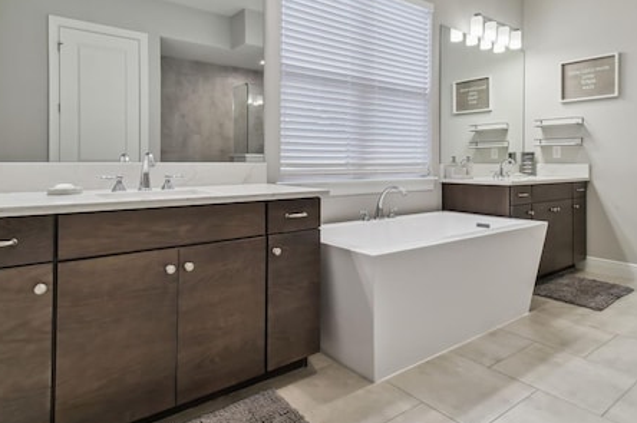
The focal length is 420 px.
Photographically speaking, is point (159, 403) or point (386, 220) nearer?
point (159, 403)

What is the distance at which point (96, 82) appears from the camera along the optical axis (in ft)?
6.54

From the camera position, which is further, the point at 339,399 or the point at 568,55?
the point at 568,55

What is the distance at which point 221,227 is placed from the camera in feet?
5.74

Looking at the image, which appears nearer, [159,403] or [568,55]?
[159,403]

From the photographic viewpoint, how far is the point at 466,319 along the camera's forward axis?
2.25 m

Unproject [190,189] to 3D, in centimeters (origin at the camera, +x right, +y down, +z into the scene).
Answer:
(-60, -11, 208)

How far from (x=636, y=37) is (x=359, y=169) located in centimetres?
266

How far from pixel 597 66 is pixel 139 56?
362cm

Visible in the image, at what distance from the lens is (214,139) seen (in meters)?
2.29

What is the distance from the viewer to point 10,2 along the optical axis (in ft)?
5.96

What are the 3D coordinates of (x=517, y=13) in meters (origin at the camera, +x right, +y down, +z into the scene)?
(2.00, -2.00, 3.85)

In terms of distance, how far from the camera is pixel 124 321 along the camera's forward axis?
1.56 m

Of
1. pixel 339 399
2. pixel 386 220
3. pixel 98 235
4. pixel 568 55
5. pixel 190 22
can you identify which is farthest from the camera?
pixel 568 55

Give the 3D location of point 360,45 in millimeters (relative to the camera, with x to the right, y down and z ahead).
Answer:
(303, -1173, 2834)

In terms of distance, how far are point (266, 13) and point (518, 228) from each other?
1961 mm

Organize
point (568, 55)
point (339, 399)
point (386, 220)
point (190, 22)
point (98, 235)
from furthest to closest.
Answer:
1. point (568, 55)
2. point (386, 220)
3. point (190, 22)
4. point (339, 399)
5. point (98, 235)

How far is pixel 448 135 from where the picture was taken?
3357 millimetres

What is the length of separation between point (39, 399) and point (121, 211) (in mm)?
601

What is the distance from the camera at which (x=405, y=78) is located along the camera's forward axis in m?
3.09

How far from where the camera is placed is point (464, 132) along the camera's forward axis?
3.47 m

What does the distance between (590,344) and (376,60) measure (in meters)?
2.23

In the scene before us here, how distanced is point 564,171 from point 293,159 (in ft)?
8.86
